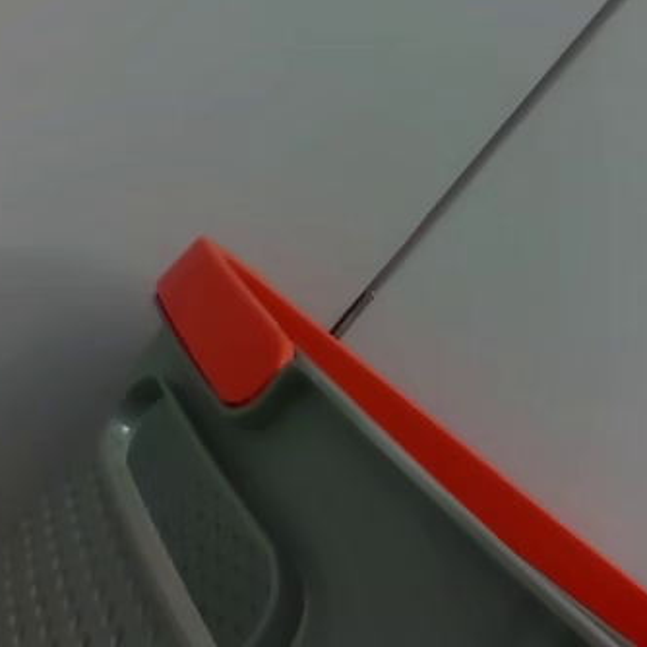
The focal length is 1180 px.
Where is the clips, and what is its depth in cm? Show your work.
Position in the image: (221, 320)
Endpoints: (185, 349), (257, 297)
Span in the image = √((257 - 185)² + (349 - 297)²) = 89 px
Actual span ≈ 2.6 cm
Depth = focal length × actual span / span in the image = 1180 × 2.6 / 89 = 34.5 cm
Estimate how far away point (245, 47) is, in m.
0.444
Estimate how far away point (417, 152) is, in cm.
47.9
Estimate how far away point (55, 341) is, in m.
0.447
